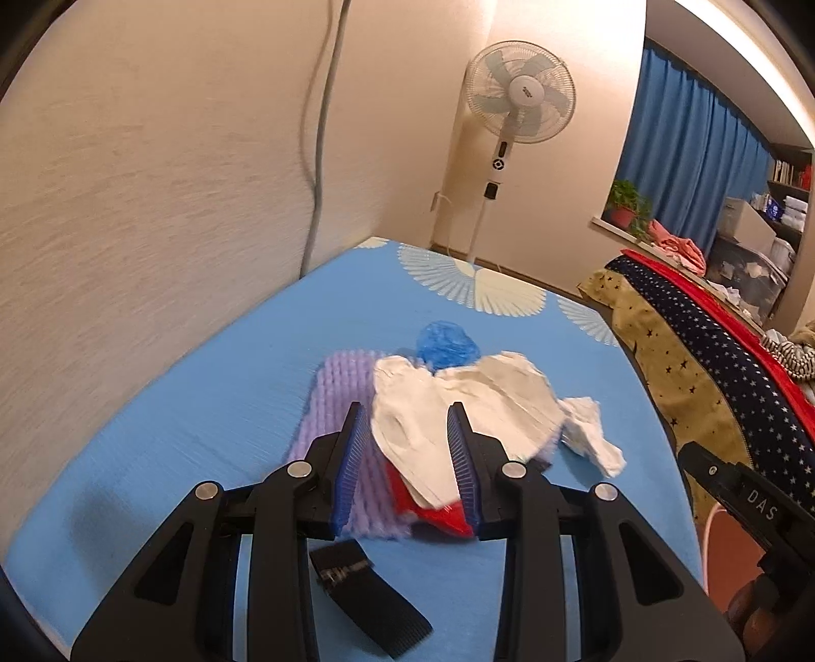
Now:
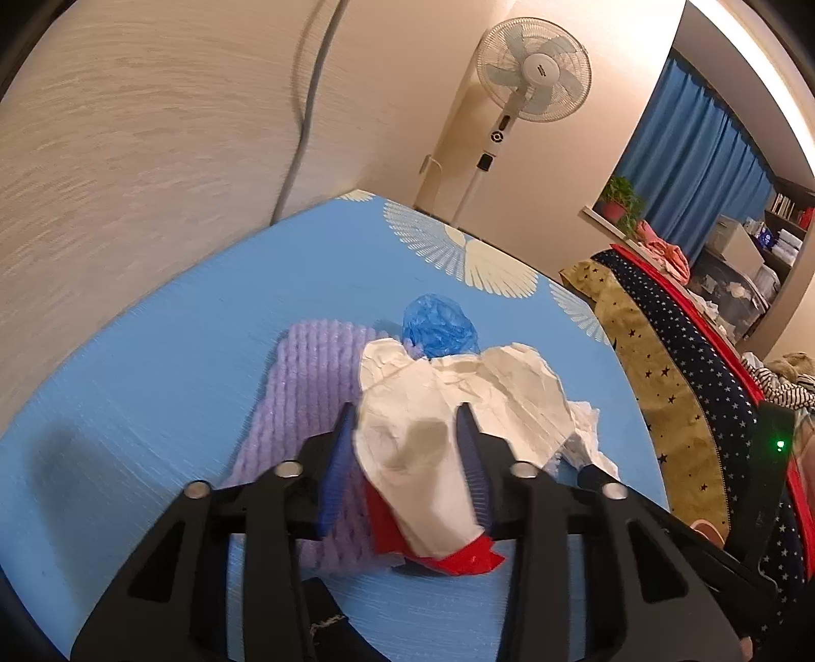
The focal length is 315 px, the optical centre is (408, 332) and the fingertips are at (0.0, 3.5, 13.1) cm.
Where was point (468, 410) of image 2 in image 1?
[461, 409]
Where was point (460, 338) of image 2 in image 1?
[464, 354]
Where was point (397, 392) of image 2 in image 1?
[407, 393]
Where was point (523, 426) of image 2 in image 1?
[517, 418]
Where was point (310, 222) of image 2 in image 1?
[333, 272]
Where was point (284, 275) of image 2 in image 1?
[316, 319]
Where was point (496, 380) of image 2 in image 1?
[491, 383]
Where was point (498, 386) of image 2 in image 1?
[493, 387]
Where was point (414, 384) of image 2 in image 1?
[419, 387]
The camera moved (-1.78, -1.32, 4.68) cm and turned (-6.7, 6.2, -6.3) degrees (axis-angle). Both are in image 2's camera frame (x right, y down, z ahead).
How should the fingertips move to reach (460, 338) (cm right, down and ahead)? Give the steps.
Same point in image 1: (464, 354)
Lens distortion: small
Corrected for the turn = (464, 354) rotated by (6.7, -6.2, 6.3) degrees = (429, 321)
Parallax in x = 429 - 460 = -31 px
Pixels from centre = 429 - 408 = 21 px
Depth = (focal length * move right - pixels from centre * move ahead) / parallax = (315 * (-1.78) - 21 * 4.68) / (-31) = (-560.7 - 98.28) / (-31) = -658.98 / (-31) = 21.3 cm
Right of the camera = (x - centre x) * depth / focal length = (460 - 408) * 21.3 / 315 = 3.5 cm
Down from the camera = (y - centre y) * depth / focal length = (338 - 332) * 21.3 / 315 = 0.4 cm
Offset = (right, down, depth) - fingertips = (3.5, 0.4, 21.3) - (0.0, 3.5, 13.1) = (3.5, -3.1, 8.2) cm
If I closed now, would that point be between the fingertips? no
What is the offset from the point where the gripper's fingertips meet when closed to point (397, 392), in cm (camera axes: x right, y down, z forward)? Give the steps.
Same point in image 1: (407, 393)
Lens distortion: small
Corrected for the turn = (407, 393) rotated by (6.7, -6.2, 6.3) degrees = (368, 353)
Parallax in y = 353 - 392 = -39 px
Pixels from centre = 353 - 332 = 21 px
Depth = (focal length * move down - pixels from centre * move ahead) / parallax = (315 * (-1.32) - 21 * 4.68) / (-39) = (-415.8 - 98.28) / (-39) = -514.08 / (-39) = 13.2 cm
Right of the camera = (x - centre x) * depth / focal length = (397 - 408) * 13.2 / 315 = -0.5 cm
Down from the camera = (y - centre y) * depth / focal length = (392 - 332) * 13.2 / 315 = 2.5 cm
Offset = (right, down, depth) - fingertips = (-0.5, 2.5, 13.2) - (0.0, 3.5, 13.1) = (-0.5, -1.0, 0.1) cm
If I closed now, would that point be between the fingertips? yes
